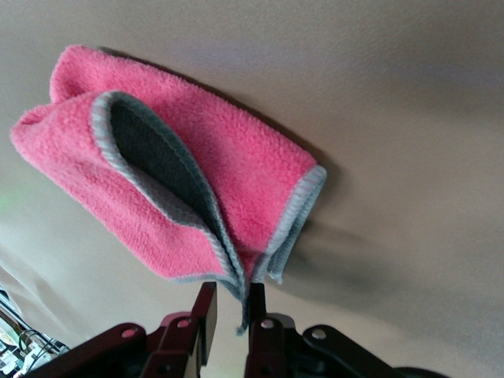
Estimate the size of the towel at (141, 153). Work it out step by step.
Actual size ≈ 13.3 cm
Edge pixels: (51, 96), (291, 249)
Size in the image = sqrt((291 - 51)^2 + (249 - 96)^2) = 285 px
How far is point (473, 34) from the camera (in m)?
0.075
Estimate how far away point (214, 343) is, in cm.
28.0
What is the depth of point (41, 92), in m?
0.199
